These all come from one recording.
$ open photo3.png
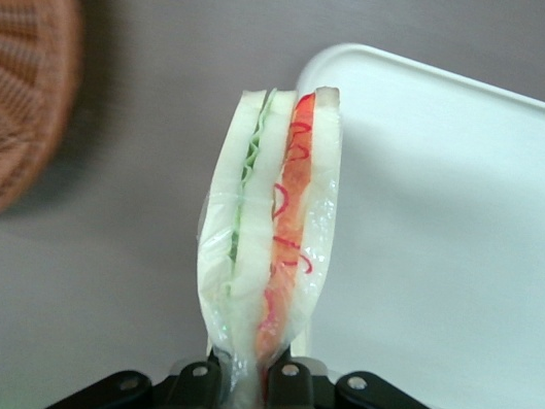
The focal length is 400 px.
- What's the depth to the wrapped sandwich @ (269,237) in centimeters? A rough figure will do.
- 14 cm
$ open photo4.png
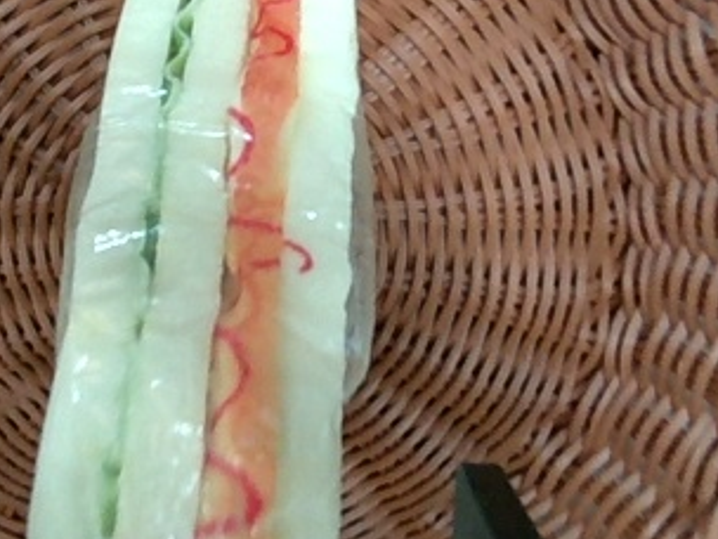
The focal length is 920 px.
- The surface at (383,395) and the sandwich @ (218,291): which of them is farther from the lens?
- the surface at (383,395)
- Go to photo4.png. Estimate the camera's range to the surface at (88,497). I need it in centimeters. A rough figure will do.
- 14 cm
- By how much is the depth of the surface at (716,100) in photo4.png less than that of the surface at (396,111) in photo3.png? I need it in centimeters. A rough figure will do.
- 5 cm
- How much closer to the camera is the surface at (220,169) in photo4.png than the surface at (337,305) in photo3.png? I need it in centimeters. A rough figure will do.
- 15 cm
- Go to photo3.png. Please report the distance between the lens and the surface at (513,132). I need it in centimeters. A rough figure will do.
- 25 cm
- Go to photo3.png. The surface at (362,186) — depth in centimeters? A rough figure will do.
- 28 cm
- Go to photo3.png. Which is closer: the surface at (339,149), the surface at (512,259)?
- the surface at (339,149)
